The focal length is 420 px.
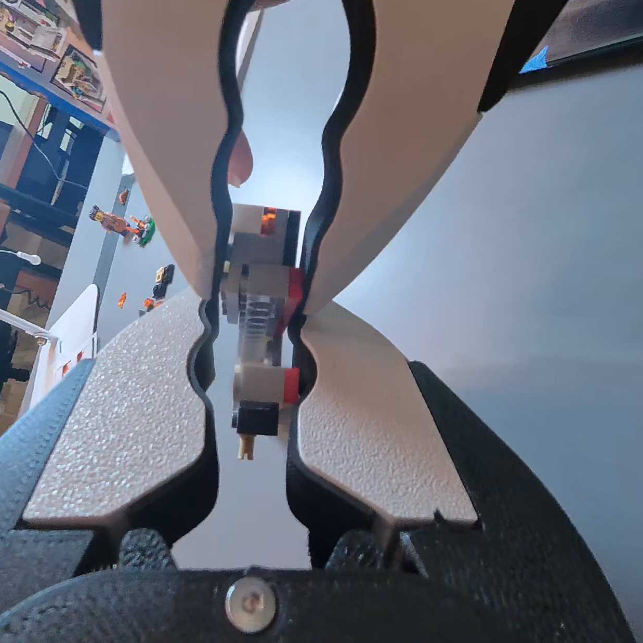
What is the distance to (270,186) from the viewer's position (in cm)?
29.1

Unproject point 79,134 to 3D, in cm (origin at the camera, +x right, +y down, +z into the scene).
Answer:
(-129.1, -98.9, 201.9)

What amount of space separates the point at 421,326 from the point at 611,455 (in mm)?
75

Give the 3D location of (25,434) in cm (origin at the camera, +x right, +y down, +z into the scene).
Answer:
(-5.4, 2.0, 6.8)

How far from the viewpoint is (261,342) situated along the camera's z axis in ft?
0.364

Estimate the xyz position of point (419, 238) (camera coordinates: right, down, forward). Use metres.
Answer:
(0.042, -0.038, 0.202)

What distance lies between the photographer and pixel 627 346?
0.475 ft

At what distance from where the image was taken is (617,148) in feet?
0.535

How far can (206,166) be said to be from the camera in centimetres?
8.0

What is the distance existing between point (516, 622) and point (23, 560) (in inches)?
2.55

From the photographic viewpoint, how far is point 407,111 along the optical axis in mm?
80

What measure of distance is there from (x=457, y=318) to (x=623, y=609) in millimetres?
97

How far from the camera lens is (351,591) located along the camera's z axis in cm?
5.3

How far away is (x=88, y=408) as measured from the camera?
2.96 inches

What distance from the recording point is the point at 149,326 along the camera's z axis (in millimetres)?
99

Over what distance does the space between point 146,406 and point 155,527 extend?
0.074ft

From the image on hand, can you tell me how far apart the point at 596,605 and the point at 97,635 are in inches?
2.44
